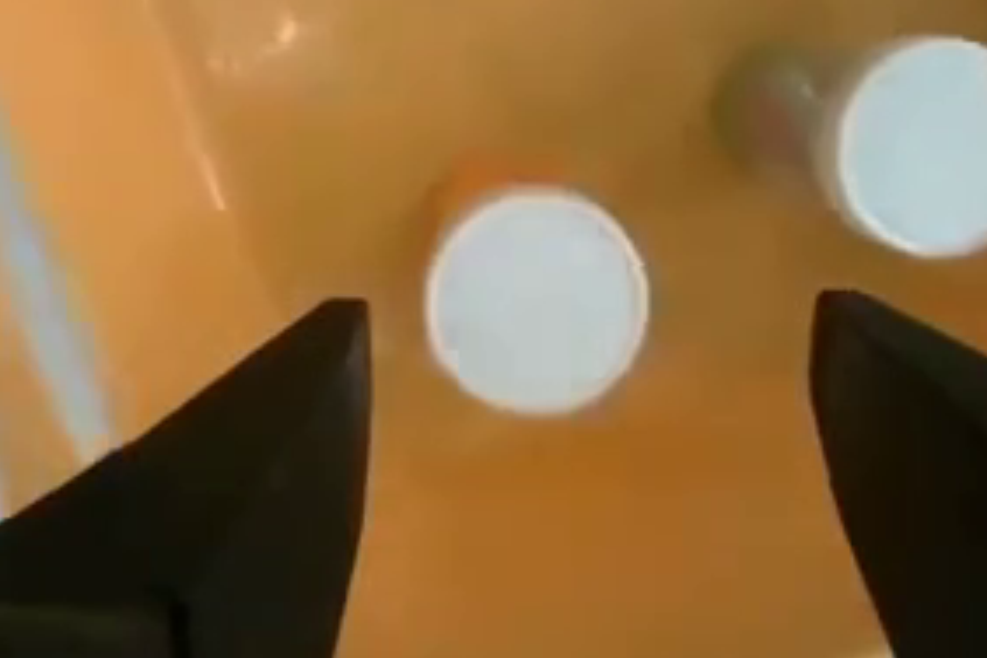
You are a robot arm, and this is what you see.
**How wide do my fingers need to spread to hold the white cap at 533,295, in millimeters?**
Just about 25 millimetres.

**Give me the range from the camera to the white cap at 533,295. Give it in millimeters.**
Around 128 millimetres.

